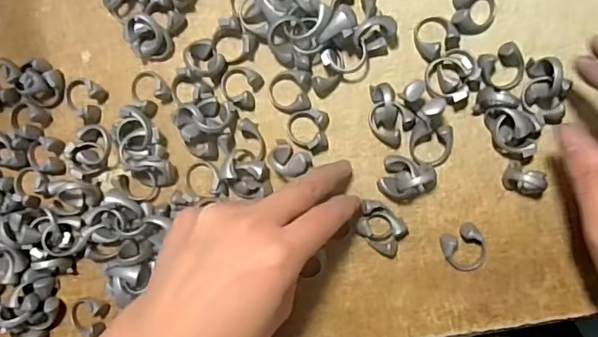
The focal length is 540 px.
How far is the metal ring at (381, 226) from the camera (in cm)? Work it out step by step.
Edge pixels: (363, 201), (404, 239)
Real size ≈ 3.2 cm
Size in the image = √((404 − 363)² + (239 − 201)²) = 56 px
Depth = focal length × real size / size in the image = 540 × 3.2 / 56 = 30.9 cm
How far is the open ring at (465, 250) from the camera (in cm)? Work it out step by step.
Edge pixels: (465, 222), (465, 272)
Real size ≈ 2.8 cm
Size in the image = 272 − 222 = 50 px
Depth = focal length × real size / size in the image = 540 × 2.8 / 50 = 30.2 cm
